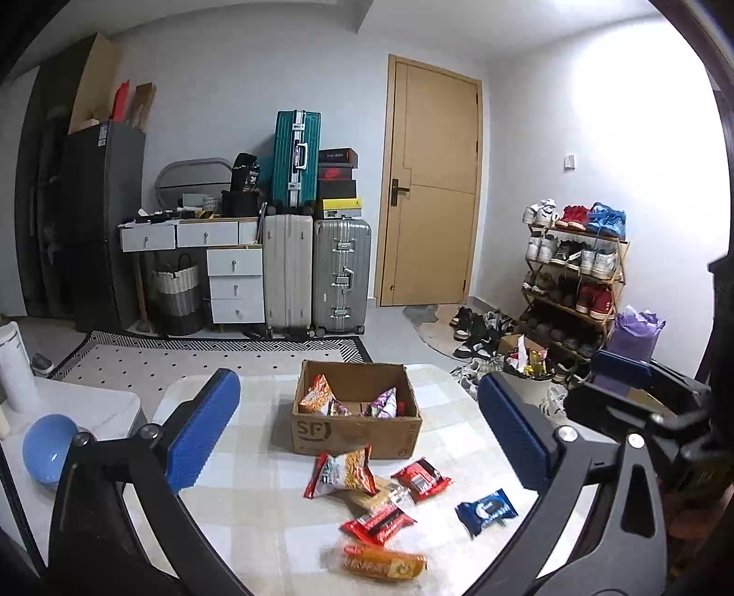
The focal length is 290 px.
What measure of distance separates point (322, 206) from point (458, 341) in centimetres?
145.4

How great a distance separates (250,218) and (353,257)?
2.456ft

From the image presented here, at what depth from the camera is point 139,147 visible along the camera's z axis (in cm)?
153.9

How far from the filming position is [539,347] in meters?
1.66

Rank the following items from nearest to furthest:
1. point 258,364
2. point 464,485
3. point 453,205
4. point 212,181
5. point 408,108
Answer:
1. point 464,485
2. point 258,364
3. point 212,181
4. point 408,108
5. point 453,205

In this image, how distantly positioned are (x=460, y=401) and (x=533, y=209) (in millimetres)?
1795

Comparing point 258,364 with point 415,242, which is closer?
point 258,364

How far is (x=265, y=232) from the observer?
1.74m

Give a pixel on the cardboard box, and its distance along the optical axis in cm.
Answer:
(357, 431), 46.3 cm

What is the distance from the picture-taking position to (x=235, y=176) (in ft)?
5.44

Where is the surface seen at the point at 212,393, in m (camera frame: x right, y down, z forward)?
(-0.056, 0.035, 0.089)

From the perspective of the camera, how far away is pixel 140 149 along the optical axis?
1.56m

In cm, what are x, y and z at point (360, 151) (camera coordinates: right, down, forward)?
(-5.2, -131.1, 232.6)

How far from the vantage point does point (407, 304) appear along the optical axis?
2930 mm

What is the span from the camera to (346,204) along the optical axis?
6.483ft

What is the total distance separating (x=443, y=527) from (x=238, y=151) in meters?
2.60

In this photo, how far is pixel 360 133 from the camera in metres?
2.27

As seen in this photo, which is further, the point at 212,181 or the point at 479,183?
the point at 479,183
